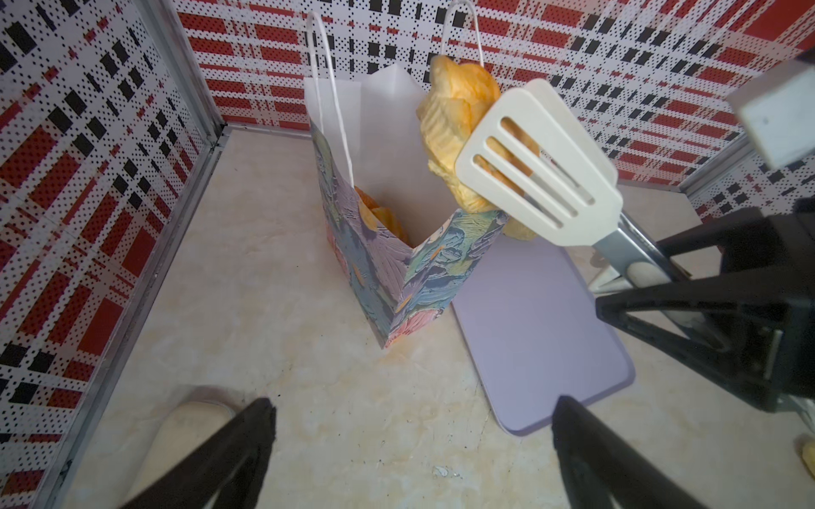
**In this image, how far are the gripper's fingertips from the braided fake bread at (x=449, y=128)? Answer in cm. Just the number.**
12.9

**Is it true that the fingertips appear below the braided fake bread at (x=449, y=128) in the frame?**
yes

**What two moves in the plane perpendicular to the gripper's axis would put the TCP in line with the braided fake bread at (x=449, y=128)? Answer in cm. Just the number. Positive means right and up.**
2.1, 7.4

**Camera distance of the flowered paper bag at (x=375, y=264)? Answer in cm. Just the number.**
27.3

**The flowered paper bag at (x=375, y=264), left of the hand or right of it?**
left

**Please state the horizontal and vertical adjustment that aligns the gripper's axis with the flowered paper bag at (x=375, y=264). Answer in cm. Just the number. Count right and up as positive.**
-3.4, -4.5

